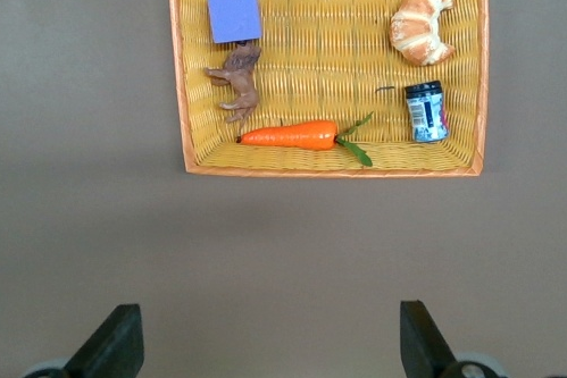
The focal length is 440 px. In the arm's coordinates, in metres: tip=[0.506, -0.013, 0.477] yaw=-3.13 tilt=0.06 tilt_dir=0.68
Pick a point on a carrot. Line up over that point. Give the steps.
Carrot: at (317, 135)
Spot straight below the gripper: (305, 143)
Error right in the image: about 0.016 m
Error up in the image: about 0.011 m
Image right, in the arm's axes = (cos(yaw), sin(yaw)) = (cos(-3.13), sin(-3.13)) = (-1.000, -0.012)
Image up, in the arm's axes = (-sin(yaw), cos(yaw)) = (0.012, -1.000)
Move = error right * image right + error up * image up = 0.016 * (-1.000, -0.012) + 0.011 * (0.012, -1.000) = (-0.016, -0.011) m
Goal = tip + move = (0.506, -0.013) + (-0.016, -0.011) = (0.490, -0.024) m
Length of the move = sqrt((-0.016)^2 + (-0.011)^2) = 0.019 m
Already lined up (within 0.02 m)? 0.019 < 0.02, so yes
